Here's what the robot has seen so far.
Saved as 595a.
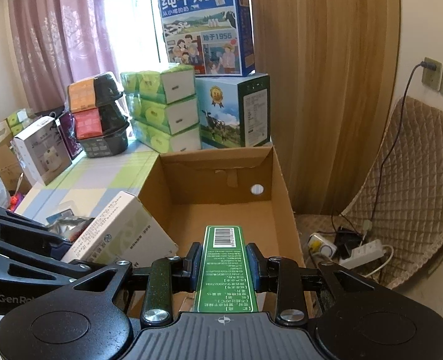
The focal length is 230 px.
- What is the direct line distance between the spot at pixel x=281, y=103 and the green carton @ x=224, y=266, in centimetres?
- 69.0cm
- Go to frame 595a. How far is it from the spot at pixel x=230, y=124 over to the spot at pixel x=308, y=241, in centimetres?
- 47.9cm
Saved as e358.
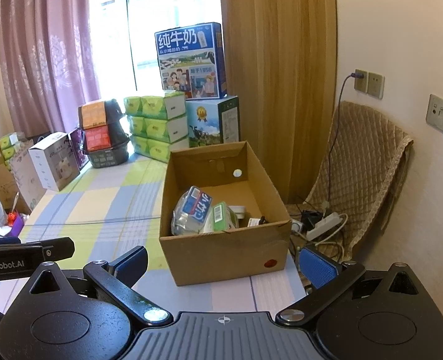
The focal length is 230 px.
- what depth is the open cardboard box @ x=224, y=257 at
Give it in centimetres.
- 38.1cm
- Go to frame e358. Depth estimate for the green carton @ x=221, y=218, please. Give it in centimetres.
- 44.2cm
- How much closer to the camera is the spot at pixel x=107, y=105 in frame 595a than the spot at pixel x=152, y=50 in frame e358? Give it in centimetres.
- 104.0cm
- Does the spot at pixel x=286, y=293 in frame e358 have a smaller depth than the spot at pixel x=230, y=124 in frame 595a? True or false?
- True
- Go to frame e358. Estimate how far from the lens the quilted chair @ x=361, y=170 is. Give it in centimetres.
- 74.6cm
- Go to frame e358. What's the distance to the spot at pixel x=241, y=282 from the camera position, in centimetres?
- 41.2cm
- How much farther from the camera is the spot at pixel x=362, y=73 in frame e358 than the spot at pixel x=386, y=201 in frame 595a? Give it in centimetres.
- 10.0cm
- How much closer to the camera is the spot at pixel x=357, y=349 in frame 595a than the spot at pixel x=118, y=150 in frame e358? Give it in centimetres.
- 80.9cm
